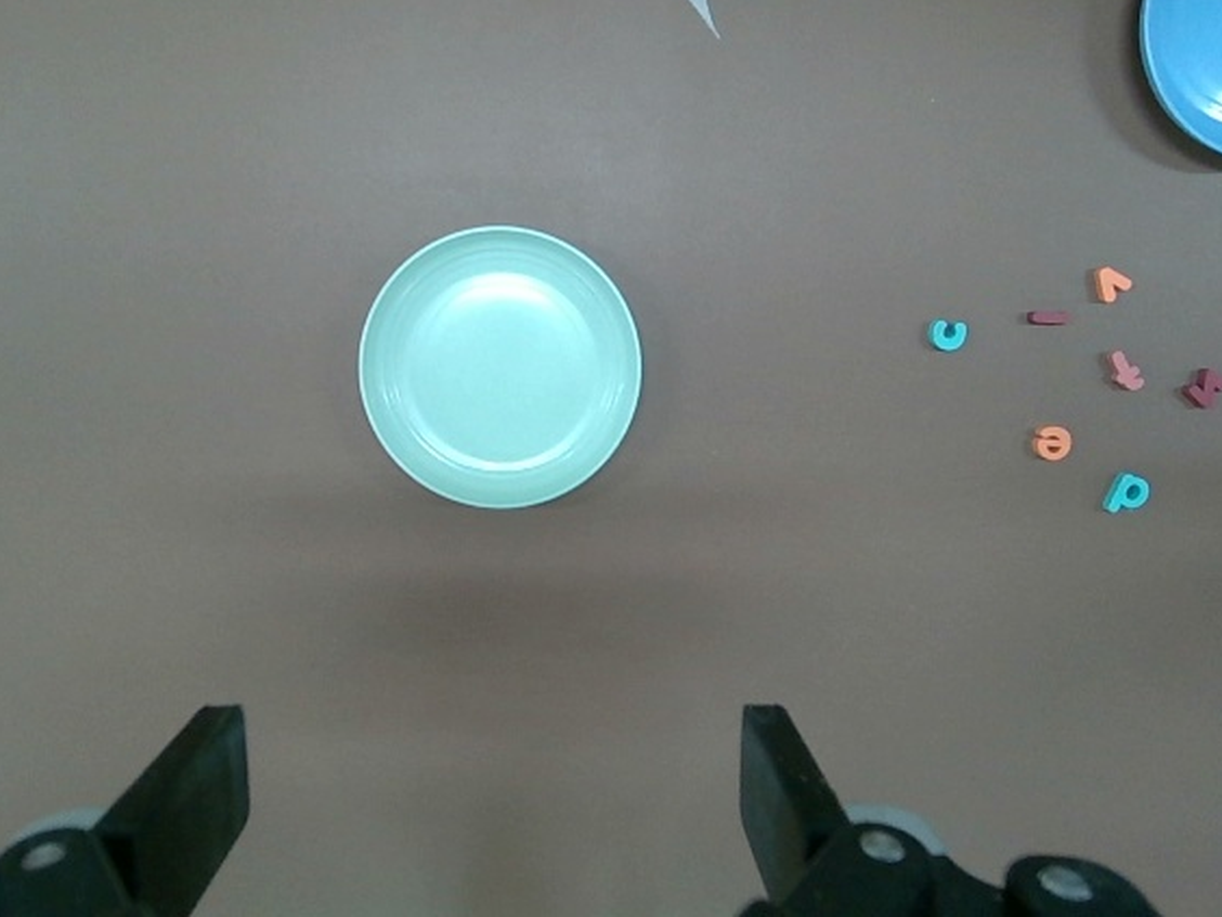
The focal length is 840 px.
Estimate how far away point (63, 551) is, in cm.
62.7
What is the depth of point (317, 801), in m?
0.654
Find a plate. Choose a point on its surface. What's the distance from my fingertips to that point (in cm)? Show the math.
Where the fingertips would meet: at (495, 723), depth ≈ 16.4 cm
Plate: at (501, 354), depth ≈ 60.9 cm
Ahead = object depth - fingertip depth = 60.9 - 16.4 = 44.5 cm
Right of the fingertips ≈ -2.3 cm
Down from the fingertips ≈ -10.0 cm
Straight-line distance = √(ahead² + right² + down²) = √(44.5² + (-2.3)² + (-10.0)²) = 45.7 cm
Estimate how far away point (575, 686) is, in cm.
64.5
